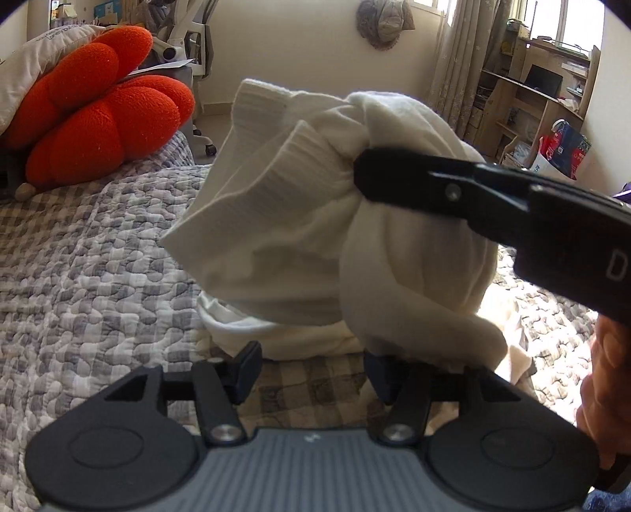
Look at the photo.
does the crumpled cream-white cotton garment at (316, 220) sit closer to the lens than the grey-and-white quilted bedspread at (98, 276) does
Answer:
Yep.
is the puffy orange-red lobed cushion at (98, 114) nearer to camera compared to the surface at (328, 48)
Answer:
Yep.
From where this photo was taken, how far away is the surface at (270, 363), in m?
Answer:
Looks like 0.189 m.
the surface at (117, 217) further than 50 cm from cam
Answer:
Nope.
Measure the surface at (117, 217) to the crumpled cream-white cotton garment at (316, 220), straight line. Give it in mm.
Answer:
298 mm or so.
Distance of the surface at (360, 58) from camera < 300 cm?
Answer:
Yep.
